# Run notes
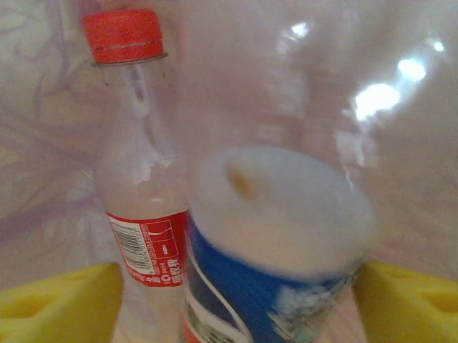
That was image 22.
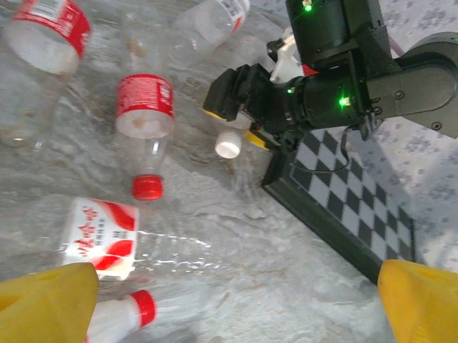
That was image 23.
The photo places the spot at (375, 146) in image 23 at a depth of 69.9 centimetres.
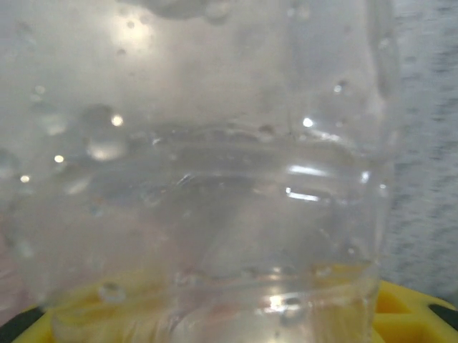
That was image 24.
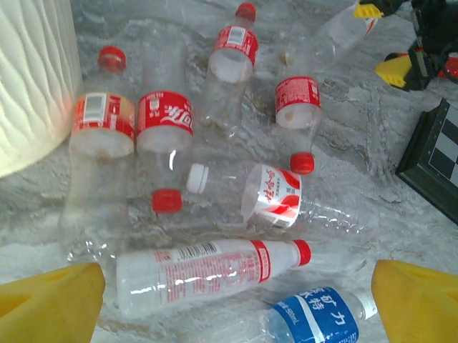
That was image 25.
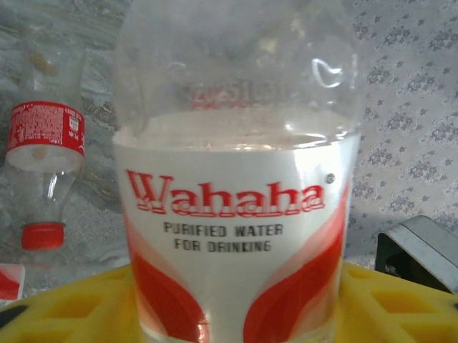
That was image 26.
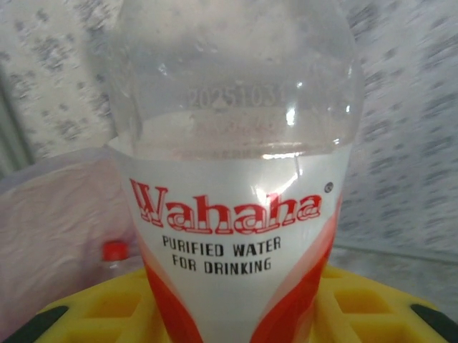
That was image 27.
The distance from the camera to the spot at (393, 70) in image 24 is 40.4 centimetres.
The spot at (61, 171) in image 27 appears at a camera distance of 24.8 centimetres.
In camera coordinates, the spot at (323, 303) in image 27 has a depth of 6.4 centimetres.
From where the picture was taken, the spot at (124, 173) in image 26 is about 6.3 centimetres away.
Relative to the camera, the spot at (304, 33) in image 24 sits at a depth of 36.3 centimetres.
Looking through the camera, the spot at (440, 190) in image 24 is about 56.2 centimetres away.
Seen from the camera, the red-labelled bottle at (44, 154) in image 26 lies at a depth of 24.2 centimetres.
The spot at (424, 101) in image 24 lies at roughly 43.7 centimetres from the camera.
